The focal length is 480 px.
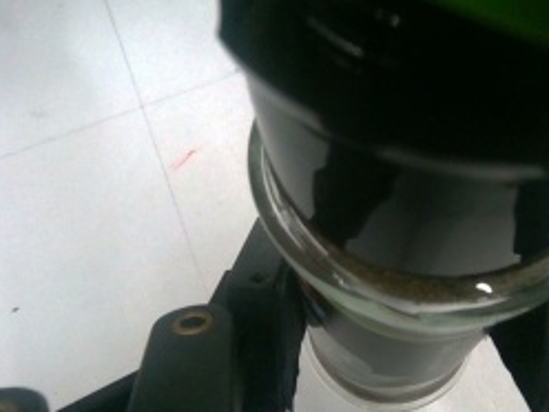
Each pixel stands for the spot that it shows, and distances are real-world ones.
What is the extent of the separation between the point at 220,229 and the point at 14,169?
4.09 inches

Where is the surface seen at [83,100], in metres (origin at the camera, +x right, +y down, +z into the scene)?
(-0.092, -0.052, 0.255)

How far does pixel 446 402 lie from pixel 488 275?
0.117 meters

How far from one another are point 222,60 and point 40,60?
0.316 ft

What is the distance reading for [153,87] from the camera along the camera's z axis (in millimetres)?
252

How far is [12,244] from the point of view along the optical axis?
0.717ft

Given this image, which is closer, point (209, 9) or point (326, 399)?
point (326, 399)

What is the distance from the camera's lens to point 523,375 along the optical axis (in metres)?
0.078

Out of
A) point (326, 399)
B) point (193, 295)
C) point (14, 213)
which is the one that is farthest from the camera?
point (14, 213)

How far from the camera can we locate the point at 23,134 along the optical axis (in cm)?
25.0

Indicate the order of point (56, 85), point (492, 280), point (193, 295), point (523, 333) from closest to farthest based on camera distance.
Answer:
point (492, 280)
point (523, 333)
point (193, 295)
point (56, 85)

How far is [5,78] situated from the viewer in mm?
271

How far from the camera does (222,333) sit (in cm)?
6.9

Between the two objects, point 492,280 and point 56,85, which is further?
point 56,85

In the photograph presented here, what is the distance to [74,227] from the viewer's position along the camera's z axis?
0.716 feet

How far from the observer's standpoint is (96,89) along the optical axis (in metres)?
0.257

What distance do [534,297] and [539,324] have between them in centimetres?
1.8

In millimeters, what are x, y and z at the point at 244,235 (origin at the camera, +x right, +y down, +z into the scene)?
(-11, 12, 202)

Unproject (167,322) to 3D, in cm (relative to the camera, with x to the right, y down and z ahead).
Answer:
(-1.5, 1.7, 7.3)

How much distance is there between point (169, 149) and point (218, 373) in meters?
0.180

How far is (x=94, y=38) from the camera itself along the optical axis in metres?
0.277

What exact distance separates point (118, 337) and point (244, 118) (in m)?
0.110

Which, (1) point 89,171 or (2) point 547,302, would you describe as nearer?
(2) point 547,302
